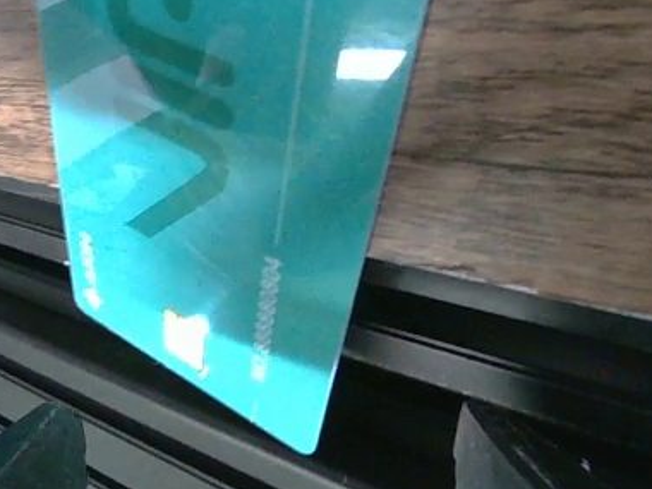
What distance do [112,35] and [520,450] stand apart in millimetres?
72

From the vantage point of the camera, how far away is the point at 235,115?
3.16 inches

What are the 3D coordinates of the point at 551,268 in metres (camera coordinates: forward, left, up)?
(0.071, -0.023, -0.002)

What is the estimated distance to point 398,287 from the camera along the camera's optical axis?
9.1 centimetres

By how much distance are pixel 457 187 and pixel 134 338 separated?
0.075 meters

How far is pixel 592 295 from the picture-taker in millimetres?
70

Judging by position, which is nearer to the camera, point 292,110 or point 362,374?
point 292,110

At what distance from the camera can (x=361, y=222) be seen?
8.0 centimetres

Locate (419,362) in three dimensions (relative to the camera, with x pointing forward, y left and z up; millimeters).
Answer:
(103, -14, -17)

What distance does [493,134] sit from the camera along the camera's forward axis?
66mm

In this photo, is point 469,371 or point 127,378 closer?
point 469,371

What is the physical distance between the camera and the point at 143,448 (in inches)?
5.68

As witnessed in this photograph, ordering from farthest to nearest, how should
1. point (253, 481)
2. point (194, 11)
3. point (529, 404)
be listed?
point (253, 481)
point (529, 404)
point (194, 11)

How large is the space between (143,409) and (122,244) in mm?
41

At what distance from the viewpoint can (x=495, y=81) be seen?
0.063 m

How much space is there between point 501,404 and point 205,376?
0.049 meters

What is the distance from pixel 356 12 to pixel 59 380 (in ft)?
0.385

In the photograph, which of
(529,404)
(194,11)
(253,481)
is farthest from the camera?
(253,481)

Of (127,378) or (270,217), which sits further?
(127,378)

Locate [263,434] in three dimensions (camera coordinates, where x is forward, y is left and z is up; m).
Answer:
(0.119, 0.011, -0.033)

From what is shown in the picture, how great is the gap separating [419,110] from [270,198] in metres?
0.025

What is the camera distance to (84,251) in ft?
0.380

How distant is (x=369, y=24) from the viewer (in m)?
0.065
